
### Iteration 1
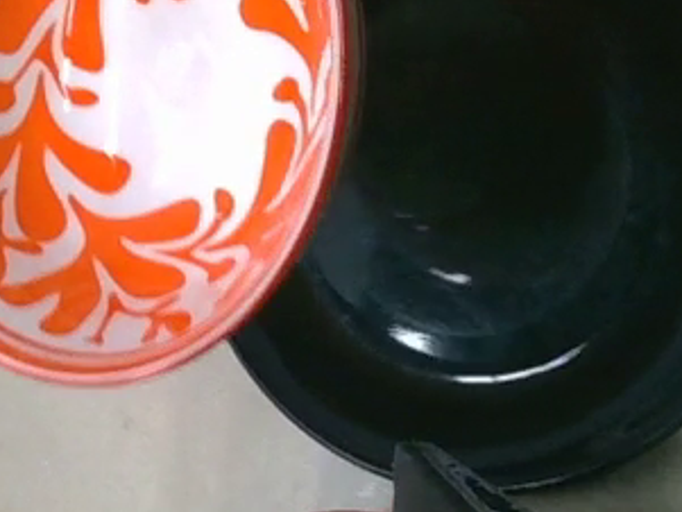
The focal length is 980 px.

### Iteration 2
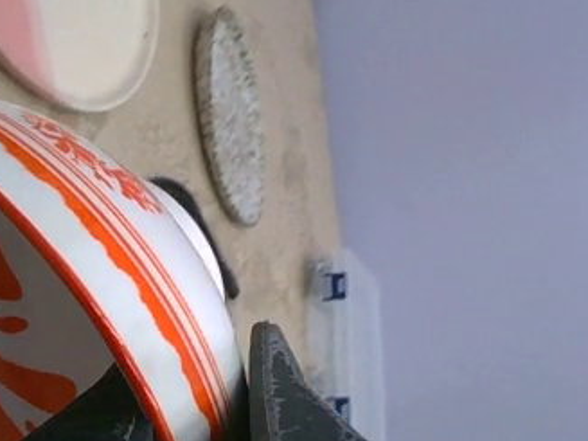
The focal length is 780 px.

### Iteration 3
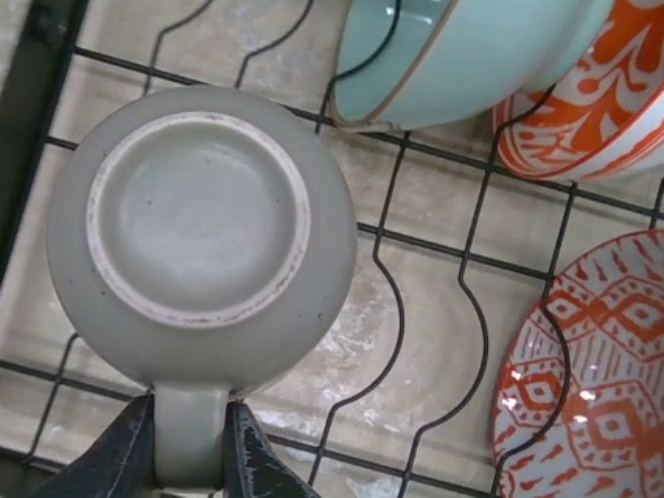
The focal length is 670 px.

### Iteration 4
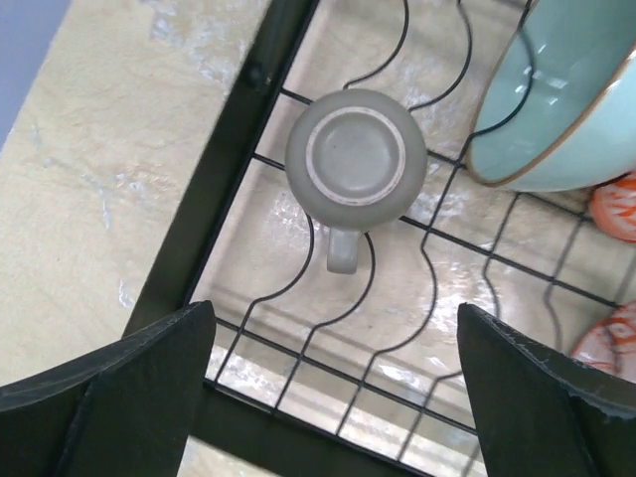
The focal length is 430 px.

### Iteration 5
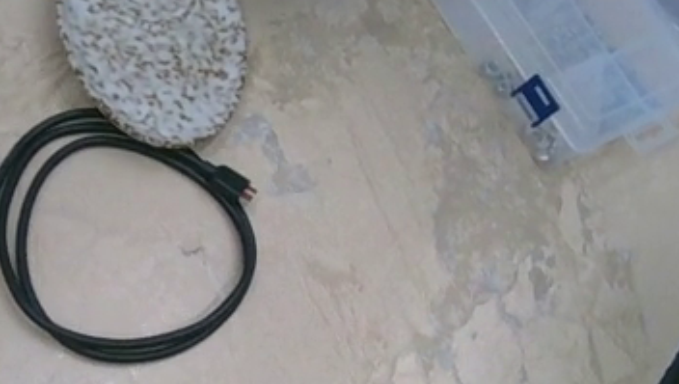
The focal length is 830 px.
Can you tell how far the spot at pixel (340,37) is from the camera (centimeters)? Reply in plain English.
The spot at pixel (340,37) appears at a camera distance of 55.4 cm.
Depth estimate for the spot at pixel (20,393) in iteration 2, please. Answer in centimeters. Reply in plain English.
The spot at pixel (20,393) in iteration 2 lies at roughly 15.3 cm from the camera.
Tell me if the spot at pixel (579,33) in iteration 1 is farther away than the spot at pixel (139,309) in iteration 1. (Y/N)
Y
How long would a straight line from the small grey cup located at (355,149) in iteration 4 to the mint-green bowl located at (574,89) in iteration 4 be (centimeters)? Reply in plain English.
The small grey cup located at (355,149) in iteration 4 and the mint-green bowl located at (574,89) in iteration 4 are 11.7 cm apart.
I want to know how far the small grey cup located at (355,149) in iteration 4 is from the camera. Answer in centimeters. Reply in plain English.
The depth of the small grey cup located at (355,149) in iteration 4 is 17.0 cm.
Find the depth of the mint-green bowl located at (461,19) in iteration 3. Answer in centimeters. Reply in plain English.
The mint-green bowl located at (461,19) in iteration 3 lies at roughly 19.4 cm from the camera.
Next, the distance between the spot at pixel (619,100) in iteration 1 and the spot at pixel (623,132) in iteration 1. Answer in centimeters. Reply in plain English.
The vector from the spot at pixel (619,100) in iteration 1 to the spot at pixel (623,132) in iteration 1 has a length of 0.7 cm.
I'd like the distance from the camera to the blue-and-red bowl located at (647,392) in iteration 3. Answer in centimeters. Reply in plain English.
The z-distance from the camera to the blue-and-red bowl located at (647,392) in iteration 3 is 27.6 cm.
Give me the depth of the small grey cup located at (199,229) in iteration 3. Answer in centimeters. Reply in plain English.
The image puts the small grey cup located at (199,229) in iteration 3 at a depth of 11.6 cm.
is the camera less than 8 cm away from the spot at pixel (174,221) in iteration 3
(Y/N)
N
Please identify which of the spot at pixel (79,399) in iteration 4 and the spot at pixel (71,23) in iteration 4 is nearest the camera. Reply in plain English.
When the spot at pixel (79,399) in iteration 4 and the spot at pixel (71,23) in iteration 4 are compared by distance to the camera, the closer is the spot at pixel (79,399) in iteration 4.
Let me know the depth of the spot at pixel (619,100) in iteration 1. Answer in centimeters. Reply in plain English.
From the lens, the spot at pixel (619,100) in iteration 1 is about 22.6 cm away.
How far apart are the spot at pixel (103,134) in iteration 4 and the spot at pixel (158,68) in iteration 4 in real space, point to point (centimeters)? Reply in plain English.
The distance from the spot at pixel (103,134) in iteration 4 to the spot at pixel (158,68) in iteration 4 is 5.2 cm.
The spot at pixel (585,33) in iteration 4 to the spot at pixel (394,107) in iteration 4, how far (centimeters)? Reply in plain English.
The distance of the spot at pixel (585,33) in iteration 4 from the spot at pixel (394,107) in iteration 4 is about 11.1 cm.
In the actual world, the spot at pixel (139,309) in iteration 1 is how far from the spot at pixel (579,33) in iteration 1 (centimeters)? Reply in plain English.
The spot at pixel (139,309) in iteration 1 and the spot at pixel (579,33) in iteration 1 are 11.5 cm apart.
